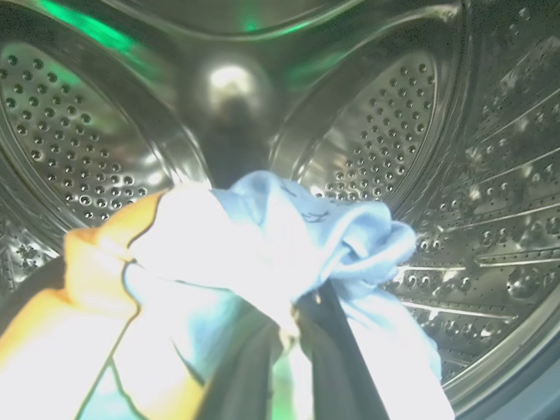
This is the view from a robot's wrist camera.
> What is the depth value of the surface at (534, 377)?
Around 5.4 inches
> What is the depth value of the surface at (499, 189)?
Around 12.0 inches
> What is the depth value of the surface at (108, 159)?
Around 14.8 inches
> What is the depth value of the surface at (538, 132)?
Around 10.7 inches
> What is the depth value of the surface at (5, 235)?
Around 13.2 inches
